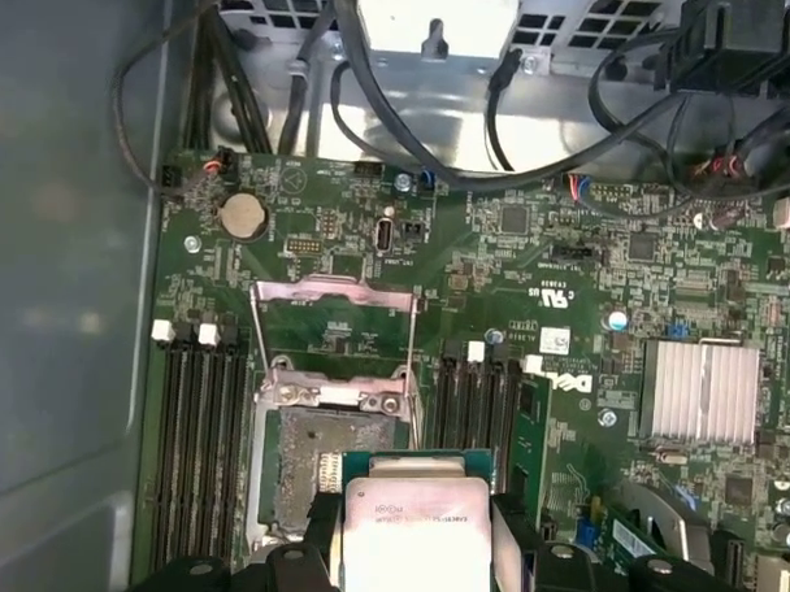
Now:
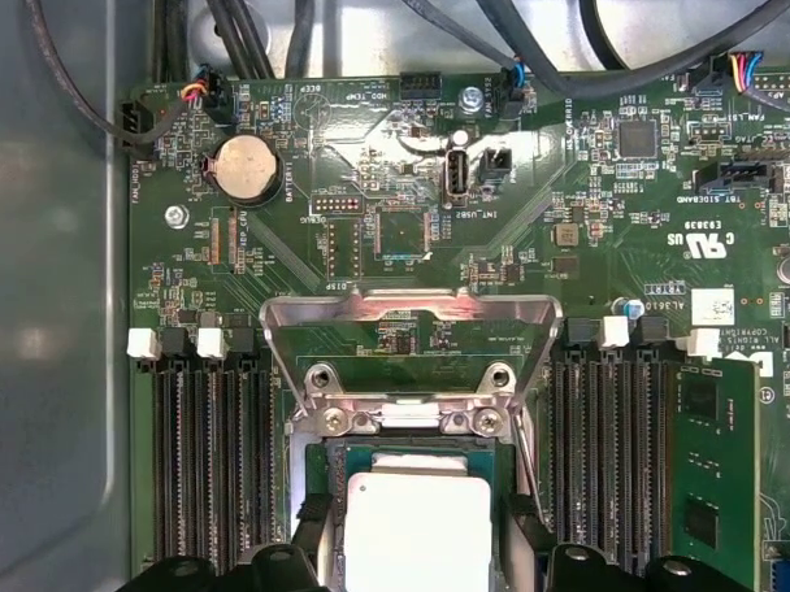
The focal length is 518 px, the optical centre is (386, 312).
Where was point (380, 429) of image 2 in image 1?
[318, 403]
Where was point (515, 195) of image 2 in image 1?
[426, 251]
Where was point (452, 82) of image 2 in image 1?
[391, 169]
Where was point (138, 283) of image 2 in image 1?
[161, 287]
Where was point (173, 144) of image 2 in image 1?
[194, 193]
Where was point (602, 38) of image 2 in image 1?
[498, 149]
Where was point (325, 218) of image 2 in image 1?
[295, 255]
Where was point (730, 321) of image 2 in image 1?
[566, 352]
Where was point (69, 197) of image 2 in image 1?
[123, 229]
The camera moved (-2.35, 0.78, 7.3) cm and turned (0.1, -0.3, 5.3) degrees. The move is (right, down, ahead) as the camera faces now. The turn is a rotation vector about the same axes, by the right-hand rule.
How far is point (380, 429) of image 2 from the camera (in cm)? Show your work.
Same point in image 1: (318, 403)
Lens distortion: small
Corrected for the turn = (318, 403) rotated by (-0.1, 0.3, -5.3) degrees = (329, 410)
Disparity in x = 329 - 380 = -51 px
Pixels from centre = 329 - 386 = -57 px
Depth = (focal length · move right - pixels from centre · move ahead) / disparity = (518 · (-2.35) - (-57) · 7.3) / (-51) = (-1217.3 - (-416.1)) / (-51) = -801.2 / (-51) = 15.7 cm
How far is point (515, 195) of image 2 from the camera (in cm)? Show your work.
Same point in image 1: (426, 251)
Lens distortion: small
Corrected for the turn = (426, 251) rotated by (-0.1, 0.3, -5.3) degrees = (423, 248)
Disparity in x = 423 - 515 = -92 px
Pixels from centre = 423 - 386 = 37 px
Depth = (focal length · move right - pixels from centre · move ahead) / disparity = (518 · (-2.35) - 37 · 7.3) / (-92) = (-1217.3 - 270.1) / (-92) = -1487.4 / (-92) = 16.2 cm
